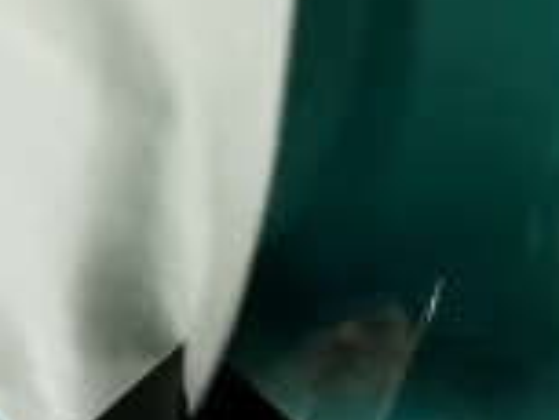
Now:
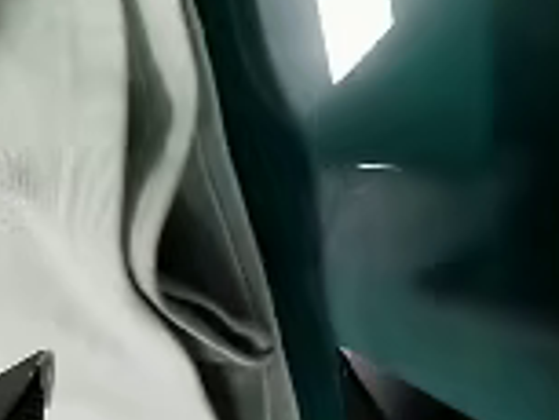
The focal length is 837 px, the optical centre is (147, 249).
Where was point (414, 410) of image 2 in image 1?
on the gripper
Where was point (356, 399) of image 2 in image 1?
on the gripper
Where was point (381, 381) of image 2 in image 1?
on the gripper
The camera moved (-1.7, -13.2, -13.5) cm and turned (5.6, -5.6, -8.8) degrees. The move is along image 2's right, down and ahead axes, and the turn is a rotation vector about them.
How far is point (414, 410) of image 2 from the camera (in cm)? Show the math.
Same point in image 1: it moves with the camera, so can't triangulate
Estimated depth: about 13.7 cm
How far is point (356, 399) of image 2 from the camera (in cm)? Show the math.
Same point in image 1: it moves with the camera, so can't triangulate
Estimated depth: about 16.4 cm
